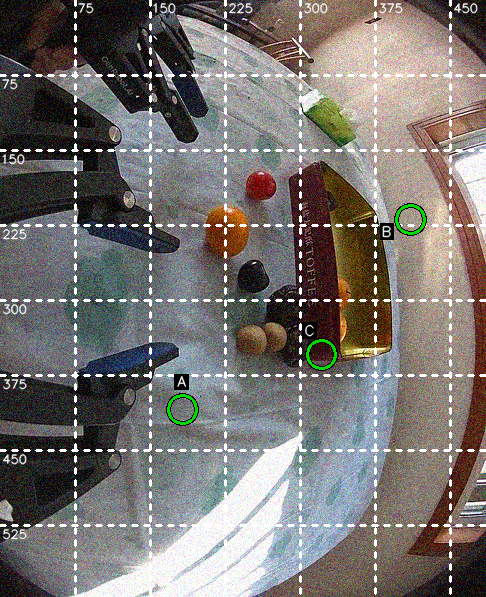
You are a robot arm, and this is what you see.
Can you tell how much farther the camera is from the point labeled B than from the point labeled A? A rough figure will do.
approx. 0.40 m

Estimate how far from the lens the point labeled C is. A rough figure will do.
approx. 0.20 m

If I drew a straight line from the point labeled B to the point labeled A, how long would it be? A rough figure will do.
approx. 0.81 m

